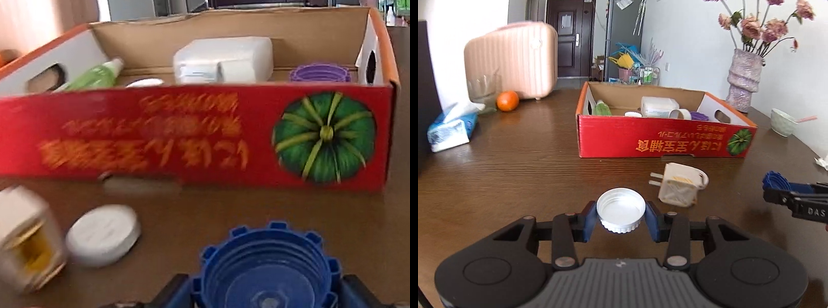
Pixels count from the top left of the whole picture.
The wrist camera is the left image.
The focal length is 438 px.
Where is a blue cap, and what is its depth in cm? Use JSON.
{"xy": [266, 287], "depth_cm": 13.7}
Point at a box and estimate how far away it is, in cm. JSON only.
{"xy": [178, 152], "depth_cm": 26.4}
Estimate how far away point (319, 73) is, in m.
0.378
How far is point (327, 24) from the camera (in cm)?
41.4
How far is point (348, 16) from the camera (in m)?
0.405
